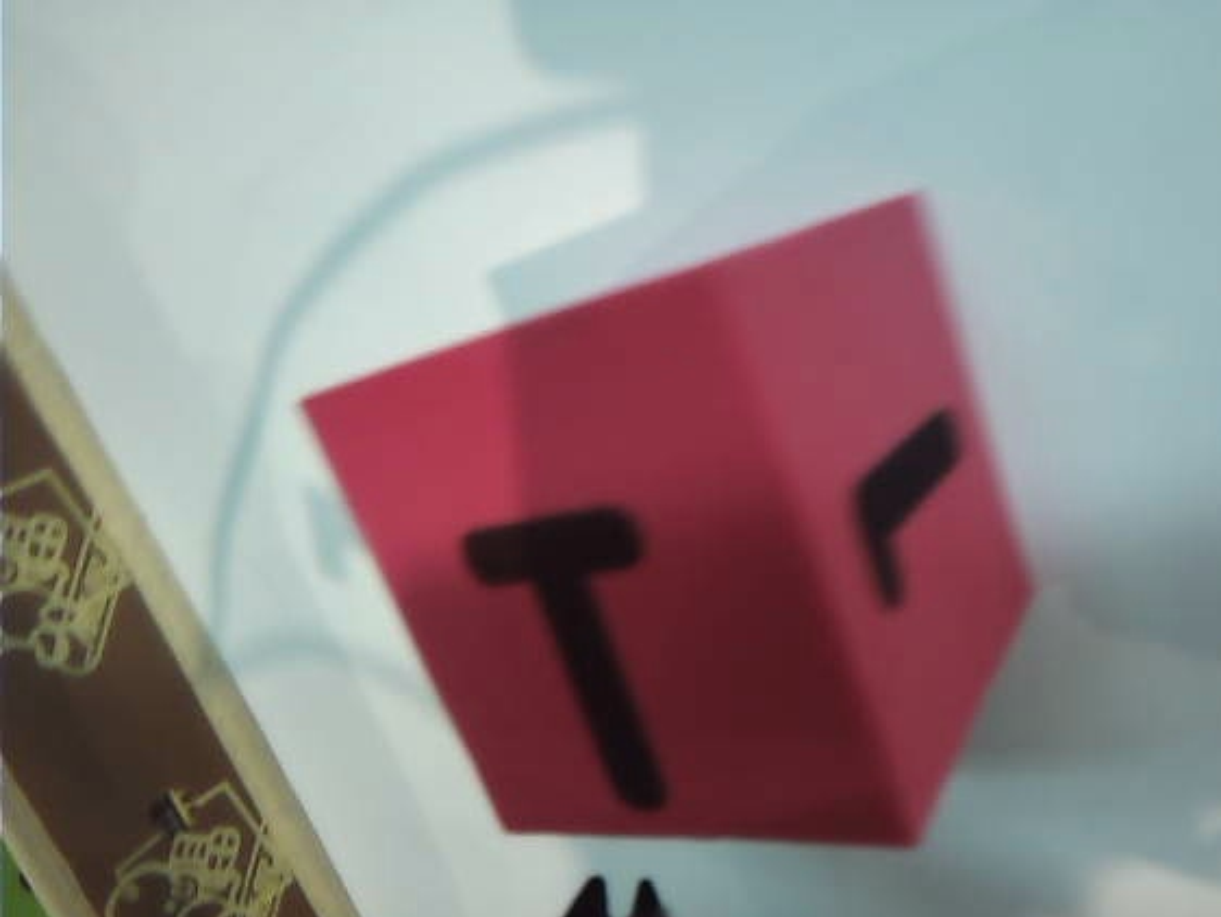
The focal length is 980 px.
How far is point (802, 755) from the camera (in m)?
0.083
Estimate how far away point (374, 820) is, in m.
0.213
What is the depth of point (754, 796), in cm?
8.7
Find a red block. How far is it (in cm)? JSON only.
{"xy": [683, 520], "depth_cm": 7.9}
